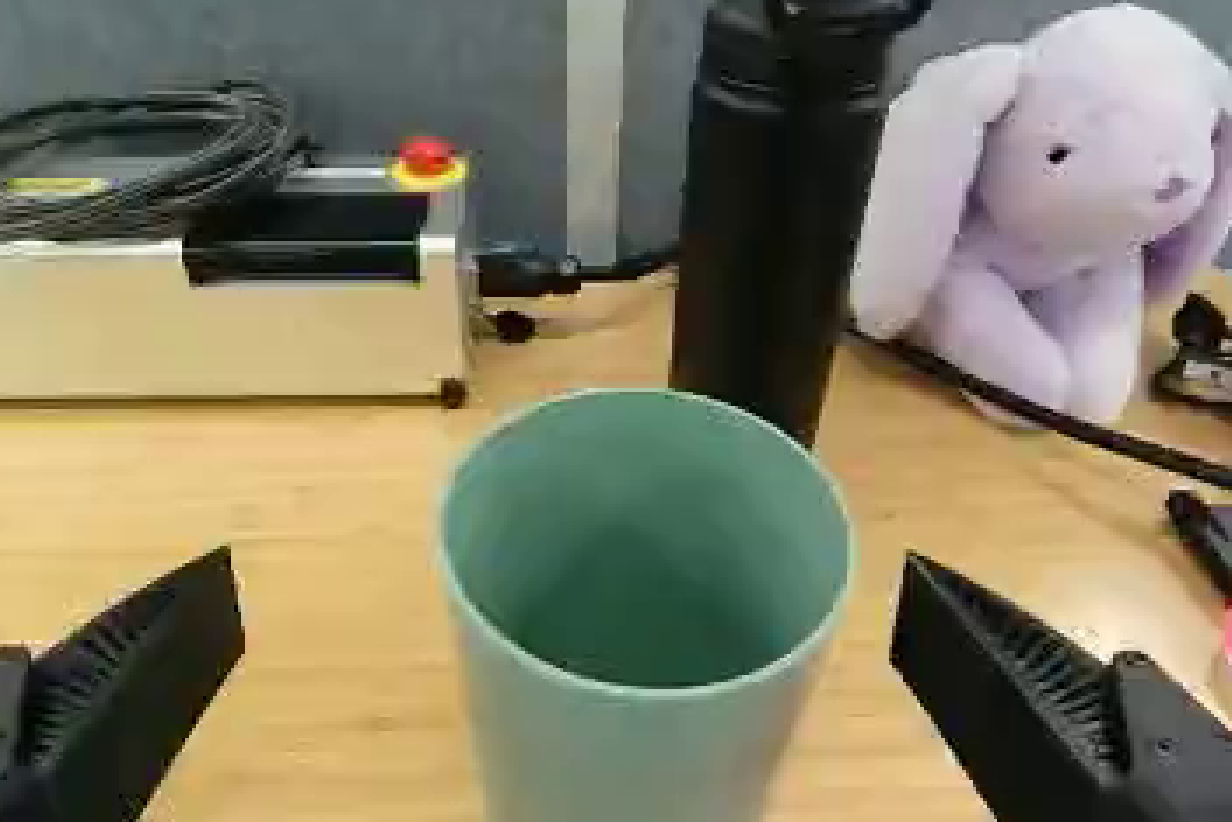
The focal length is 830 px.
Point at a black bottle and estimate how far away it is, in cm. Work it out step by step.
Location: (792, 82)
Edge pixels: (694, 101), (873, 159)
Apparent span = √((873 - 694)² + (159 - 101)²) = 188 px
Physical span ≈ 6.9 cm
Distance = focal length × physical span / apparent span = 830 × 6.9 / 188 = 30.5 cm
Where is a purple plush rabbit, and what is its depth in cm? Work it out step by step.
Location: (1065, 169)
Edge pixels: (979, 373), (1124, 9)
Apparent span = √((1124 - 979)² + (373 - 9)²) = 392 px
Physical span ≈ 19.5 cm
Distance = focal length × physical span / apparent span = 830 × 19.5 / 392 = 41.3 cm
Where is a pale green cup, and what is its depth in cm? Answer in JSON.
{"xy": [645, 540], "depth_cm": 23.6}
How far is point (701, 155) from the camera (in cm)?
32.4
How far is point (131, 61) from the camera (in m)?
0.58
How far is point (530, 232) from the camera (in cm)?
67.9
